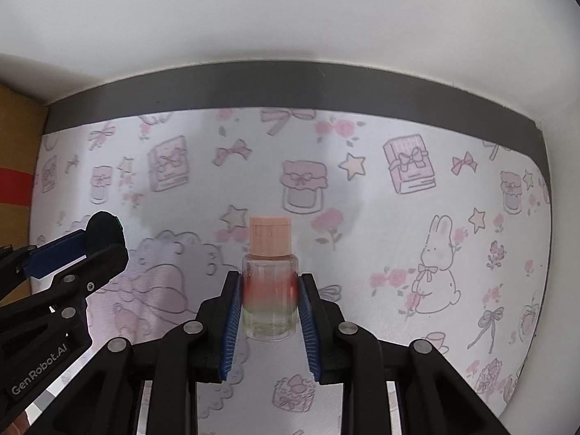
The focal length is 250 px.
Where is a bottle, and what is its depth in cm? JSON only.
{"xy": [269, 264], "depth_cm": 10.5}
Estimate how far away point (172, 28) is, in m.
0.144
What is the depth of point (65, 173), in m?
0.214
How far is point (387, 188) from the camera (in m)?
0.159
